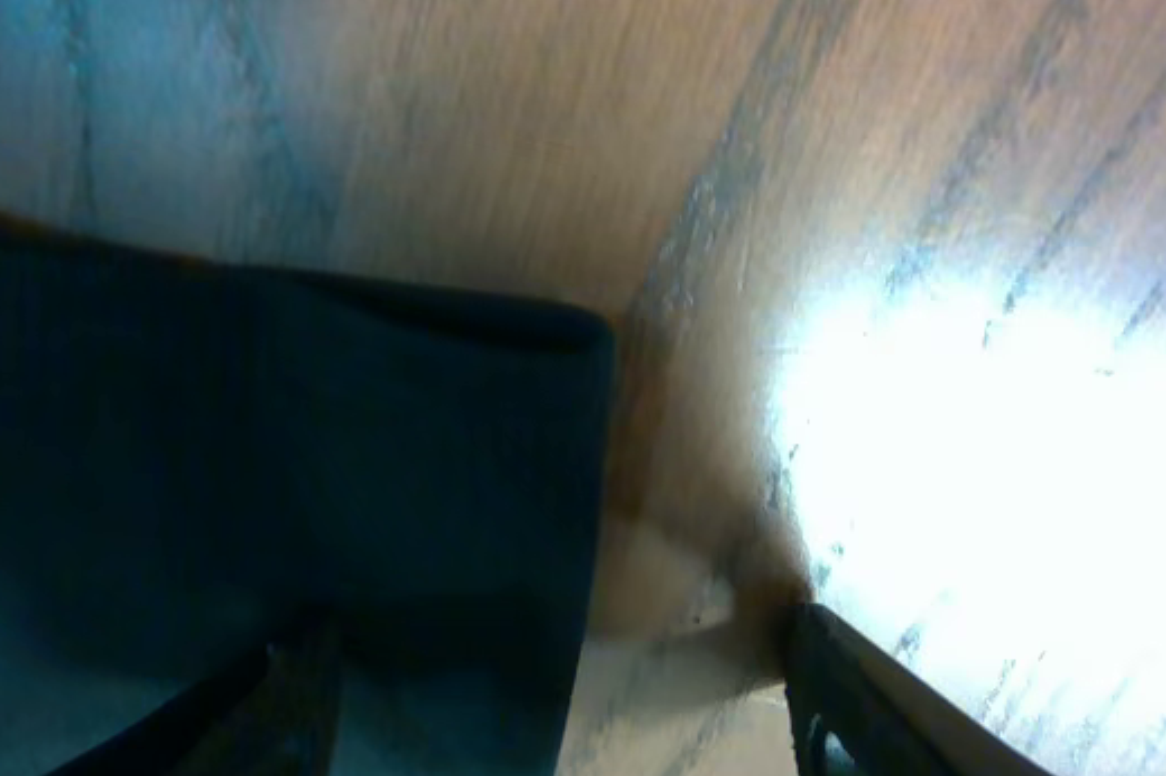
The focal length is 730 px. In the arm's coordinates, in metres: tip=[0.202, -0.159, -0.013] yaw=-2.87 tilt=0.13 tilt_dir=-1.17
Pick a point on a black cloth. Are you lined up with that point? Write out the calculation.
Black cloth: at (184, 447)
Where the gripper would land: (563, 656)
Gap right in the picture ≈ -0.047 m
Gap up in the picture ≈ 0.029 m
Picture right, in the arm's axes = (cos(yaw), sin(yaw)) = (cos(-2.87), sin(-2.87)) = (-0.963, -0.268)
Picture up, in the arm's axes = (-sin(yaw), cos(yaw)) = (0.268, -0.963)
Move = gap right × picture right + gap up × picture up = -0.047 × (-0.963, -0.268) + 0.029 × (0.268, -0.963) = (0.053, -0.015) m
Goal = tip + move = (0.202, -0.159) + (0.053, -0.015) = (0.255, -0.174) m
Length of the move = √(0.053² + (-0.015)²) = 0.055 m
Lined up (within 0.02 m)? 0.055 ≥ 0.02, so no
